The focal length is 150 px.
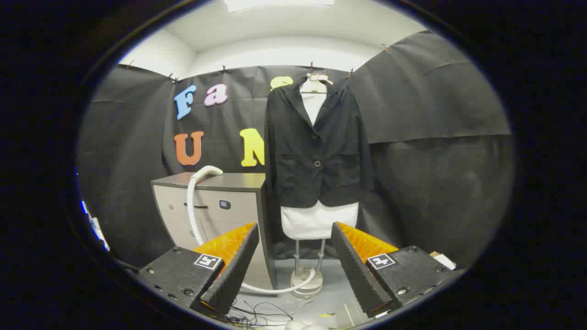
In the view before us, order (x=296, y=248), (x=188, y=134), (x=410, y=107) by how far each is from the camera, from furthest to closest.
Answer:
(x=188, y=134) > (x=296, y=248) > (x=410, y=107)

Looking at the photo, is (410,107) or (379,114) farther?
(379,114)

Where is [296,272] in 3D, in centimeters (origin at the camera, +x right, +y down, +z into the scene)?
(-0.8, 81.2, 75.4)

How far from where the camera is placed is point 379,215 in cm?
89.0

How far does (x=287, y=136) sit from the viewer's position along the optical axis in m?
0.582

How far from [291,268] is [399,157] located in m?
1.161

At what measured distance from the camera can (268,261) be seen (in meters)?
0.517

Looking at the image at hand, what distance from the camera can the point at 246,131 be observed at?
1013 mm

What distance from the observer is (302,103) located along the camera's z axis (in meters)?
0.586

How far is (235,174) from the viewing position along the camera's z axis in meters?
0.719

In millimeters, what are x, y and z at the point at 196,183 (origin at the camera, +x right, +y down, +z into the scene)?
(-397, 70, 478)

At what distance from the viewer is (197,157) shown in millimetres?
946

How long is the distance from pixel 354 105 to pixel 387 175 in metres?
0.509

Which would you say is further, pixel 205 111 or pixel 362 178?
pixel 205 111

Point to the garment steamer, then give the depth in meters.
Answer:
(207,172), 0.598 meters

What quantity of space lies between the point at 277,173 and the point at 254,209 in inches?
7.28

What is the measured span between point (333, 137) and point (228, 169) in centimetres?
80.5

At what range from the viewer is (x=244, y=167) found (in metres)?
1.040
